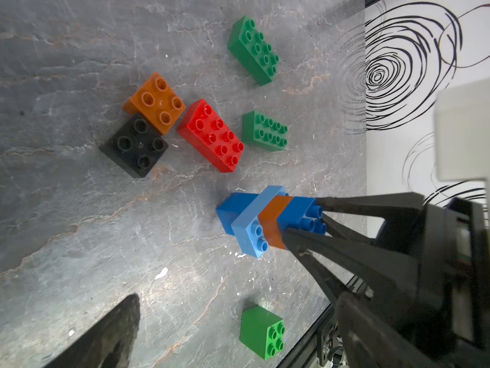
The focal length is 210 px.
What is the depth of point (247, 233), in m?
0.172
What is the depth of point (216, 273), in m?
0.219
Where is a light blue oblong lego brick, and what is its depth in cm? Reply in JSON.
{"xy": [245, 225], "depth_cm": 17.2}
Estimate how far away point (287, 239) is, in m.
0.157
